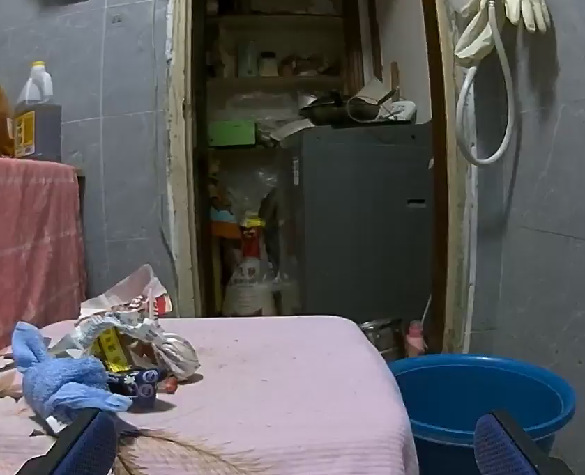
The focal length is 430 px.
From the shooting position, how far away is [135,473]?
0.787ft

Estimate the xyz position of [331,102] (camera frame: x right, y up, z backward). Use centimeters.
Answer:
(14.6, 51.1, -156.3)

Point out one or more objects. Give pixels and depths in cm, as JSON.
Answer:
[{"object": "white hose", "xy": [510, 105], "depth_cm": 91.6}, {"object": "big oil jug", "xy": [38, 113], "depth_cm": 74.5}, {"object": "open wooden doorway", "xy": [183, 99], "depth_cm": 95.5}]

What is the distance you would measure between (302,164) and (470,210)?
55.4cm

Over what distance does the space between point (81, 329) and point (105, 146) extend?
0.695m

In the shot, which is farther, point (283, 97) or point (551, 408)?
point (283, 97)

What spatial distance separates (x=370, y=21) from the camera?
2070 millimetres

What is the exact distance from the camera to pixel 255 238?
1966 mm

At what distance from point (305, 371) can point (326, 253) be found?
3.327ft

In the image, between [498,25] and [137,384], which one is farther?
[498,25]

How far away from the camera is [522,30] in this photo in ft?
2.880

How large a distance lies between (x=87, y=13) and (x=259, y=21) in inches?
58.34

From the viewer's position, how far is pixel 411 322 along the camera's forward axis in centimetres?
144.7

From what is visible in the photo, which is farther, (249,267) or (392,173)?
(249,267)

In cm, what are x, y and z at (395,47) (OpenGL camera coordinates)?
(47.5, 89.6, -182.8)

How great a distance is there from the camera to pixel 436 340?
1.179 m

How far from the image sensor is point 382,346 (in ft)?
4.004

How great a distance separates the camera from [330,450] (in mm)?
262
